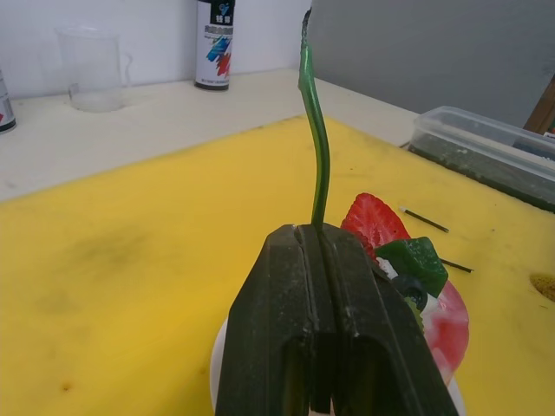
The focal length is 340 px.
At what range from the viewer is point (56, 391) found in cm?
15.5

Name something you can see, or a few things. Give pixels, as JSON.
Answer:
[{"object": "candle", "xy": [312, 130]}]

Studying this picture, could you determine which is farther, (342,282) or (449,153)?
(449,153)

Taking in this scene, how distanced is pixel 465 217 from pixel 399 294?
327 millimetres

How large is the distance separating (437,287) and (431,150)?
35.0 cm

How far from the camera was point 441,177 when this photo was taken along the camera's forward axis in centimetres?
41.9

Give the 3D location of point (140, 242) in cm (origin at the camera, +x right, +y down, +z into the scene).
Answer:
(-9.8, 2.3, 24.5)

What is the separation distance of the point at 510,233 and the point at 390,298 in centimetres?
34.5

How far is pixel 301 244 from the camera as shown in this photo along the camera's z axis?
7.7cm

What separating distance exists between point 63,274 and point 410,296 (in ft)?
0.662

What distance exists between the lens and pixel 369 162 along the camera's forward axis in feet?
1.394

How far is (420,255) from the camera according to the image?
0.414ft

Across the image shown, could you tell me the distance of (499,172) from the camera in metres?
0.387

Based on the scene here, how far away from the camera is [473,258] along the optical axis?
11.46 inches

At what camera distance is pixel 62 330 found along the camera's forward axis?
180 mm

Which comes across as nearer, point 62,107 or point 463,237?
point 463,237

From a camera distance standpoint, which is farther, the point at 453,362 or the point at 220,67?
the point at 220,67

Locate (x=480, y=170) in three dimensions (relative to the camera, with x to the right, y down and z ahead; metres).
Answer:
(0.240, -0.048, 0.399)
